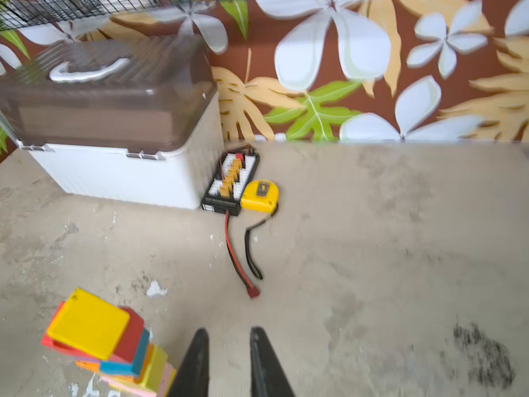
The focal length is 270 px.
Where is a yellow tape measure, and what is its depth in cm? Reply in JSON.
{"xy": [261, 192], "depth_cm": 44.2}
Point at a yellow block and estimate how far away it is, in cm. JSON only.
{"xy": [89, 324], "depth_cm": 17.5}
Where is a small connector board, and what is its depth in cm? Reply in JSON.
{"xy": [221, 200], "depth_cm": 45.3}
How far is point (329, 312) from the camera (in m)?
0.326
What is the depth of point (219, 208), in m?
0.451
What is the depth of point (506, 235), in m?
0.351
